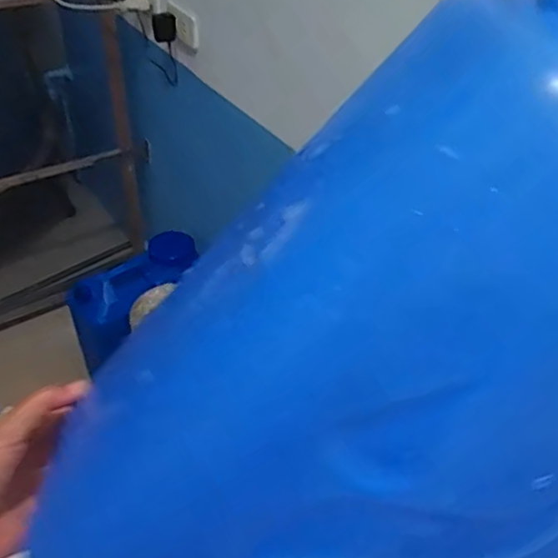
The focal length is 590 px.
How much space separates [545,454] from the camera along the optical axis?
239 mm

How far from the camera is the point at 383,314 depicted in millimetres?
217

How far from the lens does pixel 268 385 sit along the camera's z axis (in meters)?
0.241

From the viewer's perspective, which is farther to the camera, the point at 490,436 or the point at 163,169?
the point at 163,169

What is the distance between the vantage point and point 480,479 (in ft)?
0.809

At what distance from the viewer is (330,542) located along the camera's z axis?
0.271 meters

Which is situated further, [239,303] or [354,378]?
[239,303]

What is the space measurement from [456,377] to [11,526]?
29.0cm

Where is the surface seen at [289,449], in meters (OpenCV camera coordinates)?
(0.005, 0.072, 0.249)

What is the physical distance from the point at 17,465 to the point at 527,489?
0.287 metres

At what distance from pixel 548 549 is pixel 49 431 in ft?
0.948

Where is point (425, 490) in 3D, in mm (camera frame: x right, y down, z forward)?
(64, 92, 252)

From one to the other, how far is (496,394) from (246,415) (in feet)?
0.338

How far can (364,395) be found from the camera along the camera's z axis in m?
0.229

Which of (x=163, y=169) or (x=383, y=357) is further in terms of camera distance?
(x=163, y=169)

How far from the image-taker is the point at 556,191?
0.613ft

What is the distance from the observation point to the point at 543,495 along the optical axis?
0.833 ft

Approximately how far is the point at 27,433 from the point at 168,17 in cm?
108.5

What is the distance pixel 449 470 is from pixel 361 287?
0.093 meters

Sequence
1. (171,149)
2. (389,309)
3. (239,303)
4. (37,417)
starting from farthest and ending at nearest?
(171,149) > (37,417) > (239,303) > (389,309)

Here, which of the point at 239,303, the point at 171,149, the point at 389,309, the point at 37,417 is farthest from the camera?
the point at 171,149

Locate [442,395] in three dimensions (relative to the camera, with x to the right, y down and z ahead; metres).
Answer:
(0.065, 0.046, 0.227)

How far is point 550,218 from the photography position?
191mm
